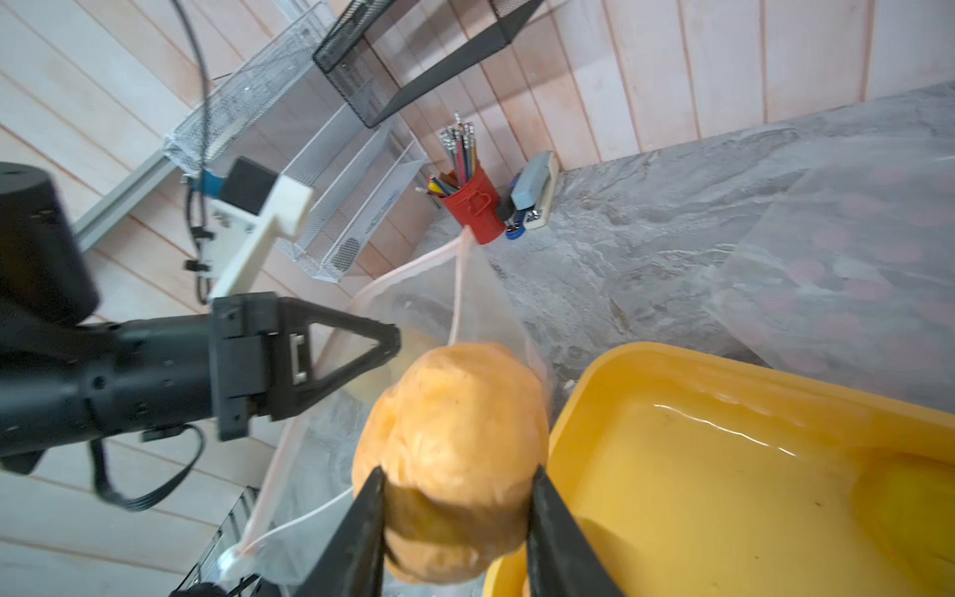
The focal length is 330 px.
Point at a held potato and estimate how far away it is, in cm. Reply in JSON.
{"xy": [454, 444], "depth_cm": 7.5}
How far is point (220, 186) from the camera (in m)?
0.200
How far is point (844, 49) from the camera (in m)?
0.346
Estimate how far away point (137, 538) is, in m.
0.557
